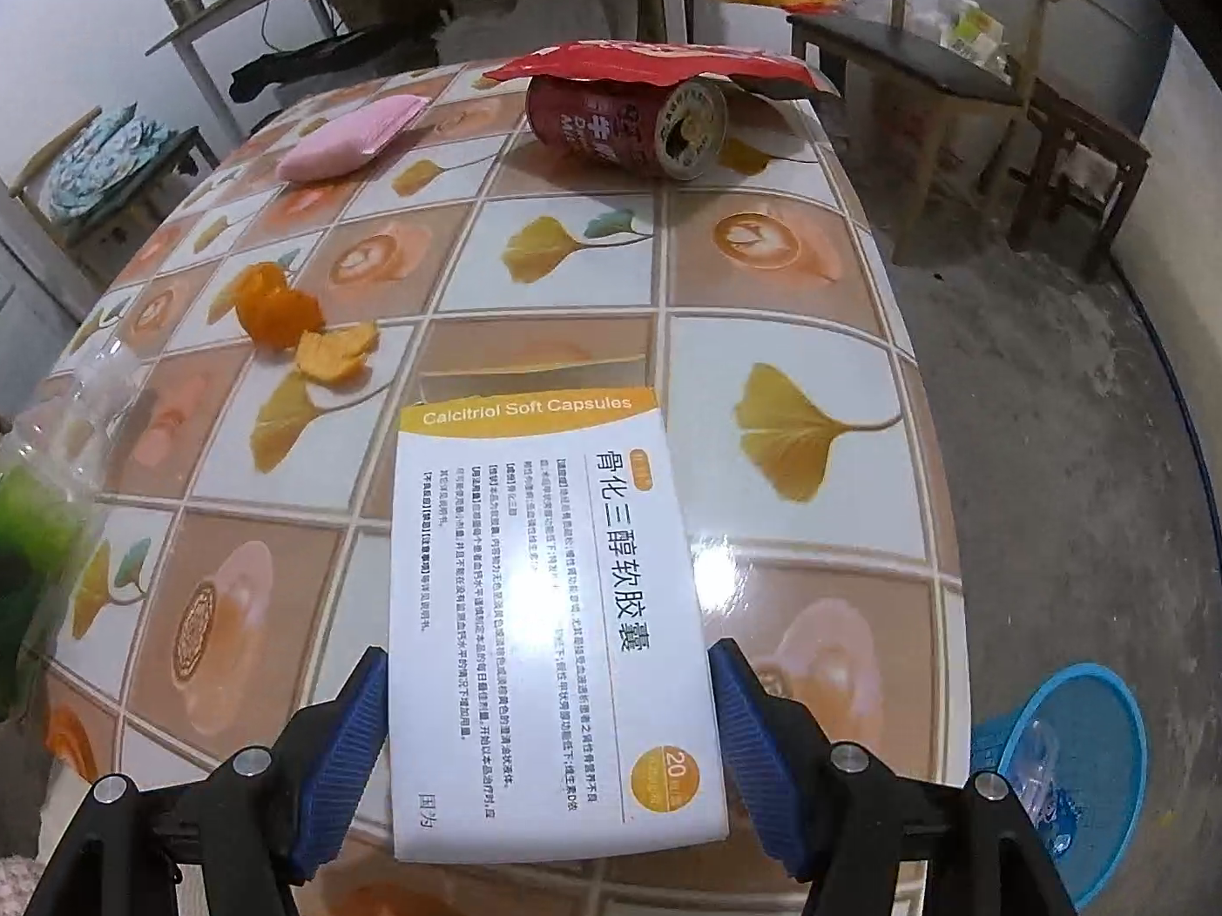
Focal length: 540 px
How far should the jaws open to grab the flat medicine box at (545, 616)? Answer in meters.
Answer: 0.07
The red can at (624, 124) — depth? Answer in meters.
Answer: 0.20
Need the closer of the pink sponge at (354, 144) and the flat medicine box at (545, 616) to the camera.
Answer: flat medicine box
